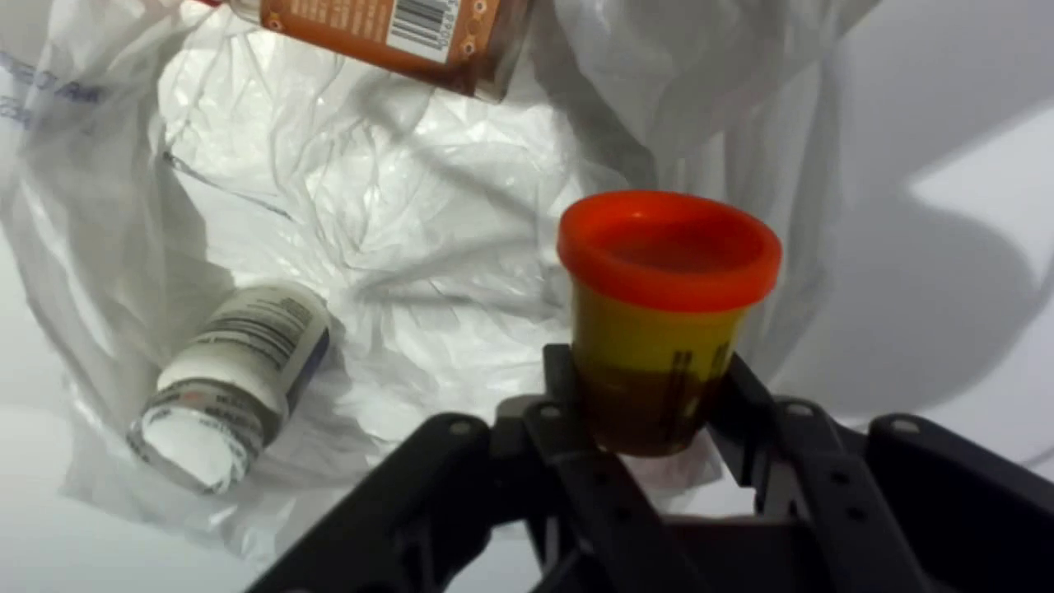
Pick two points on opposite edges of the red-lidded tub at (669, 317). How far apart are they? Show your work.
Physical size ≈ 6.4 cm
Opposite edges: (669, 193), (669, 454)
Size in pixels = 454 - 193 = 261 px
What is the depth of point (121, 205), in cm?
21.1
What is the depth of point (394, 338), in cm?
27.5
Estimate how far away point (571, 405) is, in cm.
13.0
